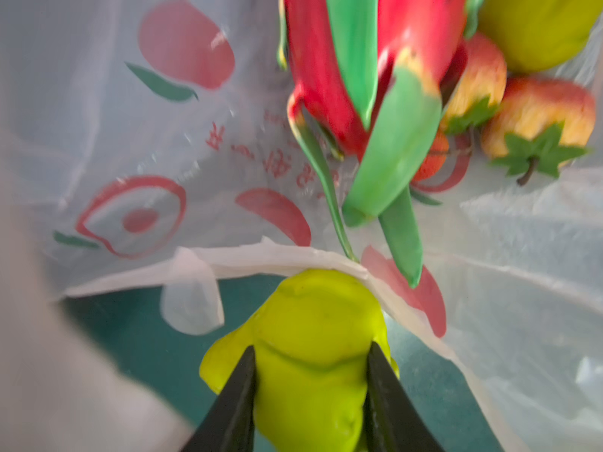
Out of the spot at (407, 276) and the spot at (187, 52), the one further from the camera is the spot at (187, 52).
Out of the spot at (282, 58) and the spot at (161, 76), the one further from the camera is the spot at (161, 76).
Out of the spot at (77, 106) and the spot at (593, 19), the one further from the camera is the spot at (77, 106).
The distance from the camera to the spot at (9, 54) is 16.5 cm.
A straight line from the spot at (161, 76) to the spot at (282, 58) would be 9.5 cm long.
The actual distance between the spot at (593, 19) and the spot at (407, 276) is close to 17.0 cm.
